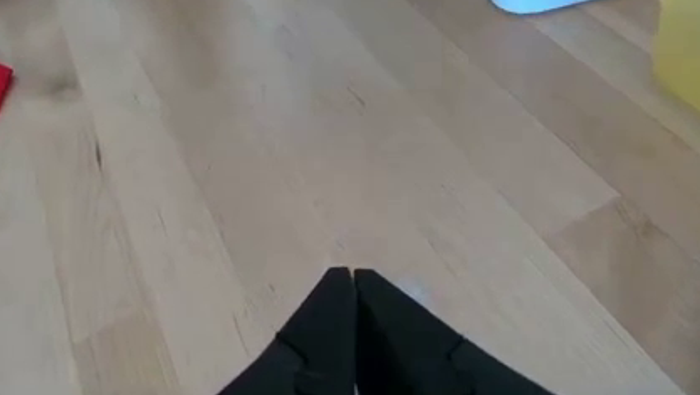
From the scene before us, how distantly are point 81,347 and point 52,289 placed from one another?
0.043 metres

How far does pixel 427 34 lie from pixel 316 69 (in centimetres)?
7.7

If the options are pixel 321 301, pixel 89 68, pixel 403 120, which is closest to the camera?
pixel 321 301

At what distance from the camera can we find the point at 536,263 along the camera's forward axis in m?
0.266

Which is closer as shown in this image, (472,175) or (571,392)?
(571,392)

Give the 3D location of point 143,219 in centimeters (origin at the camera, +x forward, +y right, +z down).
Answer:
(31.2, -12.2, 1.3)

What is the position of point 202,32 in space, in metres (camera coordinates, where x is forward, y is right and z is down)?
(0.404, -0.112, -0.124)

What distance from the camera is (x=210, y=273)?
0.285 metres

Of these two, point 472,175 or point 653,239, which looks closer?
point 653,239

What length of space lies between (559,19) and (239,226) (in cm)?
24.1

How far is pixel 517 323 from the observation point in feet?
0.822

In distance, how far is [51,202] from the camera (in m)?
0.329

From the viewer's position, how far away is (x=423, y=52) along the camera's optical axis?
0.358 m

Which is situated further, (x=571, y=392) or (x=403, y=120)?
(x=403, y=120)

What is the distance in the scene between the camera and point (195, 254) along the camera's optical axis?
0.962ft

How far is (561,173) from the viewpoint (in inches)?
11.51

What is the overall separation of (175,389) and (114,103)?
0.216 m

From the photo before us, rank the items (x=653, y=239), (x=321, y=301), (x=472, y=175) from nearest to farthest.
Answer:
(x=321, y=301), (x=653, y=239), (x=472, y=175)

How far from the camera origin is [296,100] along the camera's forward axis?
1.147 feet

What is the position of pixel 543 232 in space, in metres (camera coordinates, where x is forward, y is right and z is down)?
(0.275, 0.094, 0.017)

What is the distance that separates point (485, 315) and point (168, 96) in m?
0.252

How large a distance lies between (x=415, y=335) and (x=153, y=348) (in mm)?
224

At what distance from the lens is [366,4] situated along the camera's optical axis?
1.297ft
